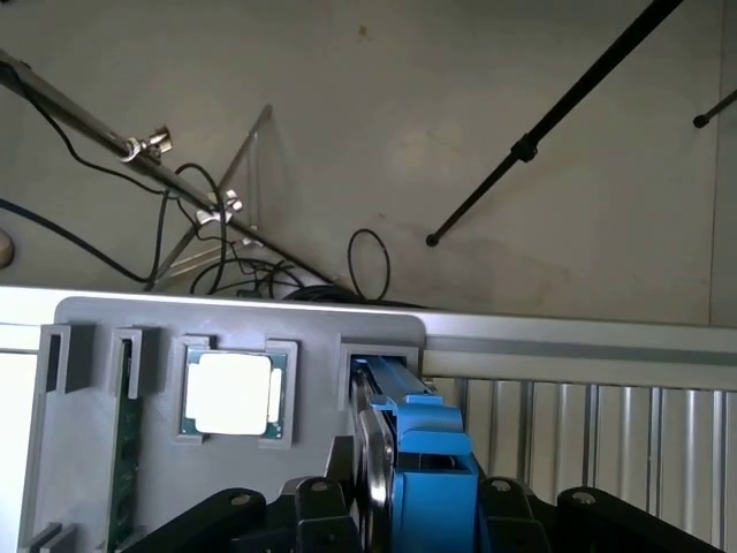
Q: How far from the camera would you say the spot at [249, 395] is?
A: 241 mm
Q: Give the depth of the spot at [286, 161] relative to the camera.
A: 1125 mm
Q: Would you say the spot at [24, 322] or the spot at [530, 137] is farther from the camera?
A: The spot at [530, 137]
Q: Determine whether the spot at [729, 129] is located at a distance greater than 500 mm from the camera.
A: Yes
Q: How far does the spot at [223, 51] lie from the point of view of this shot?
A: 1137 mm
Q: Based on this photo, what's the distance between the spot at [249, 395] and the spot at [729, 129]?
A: 1448 mm
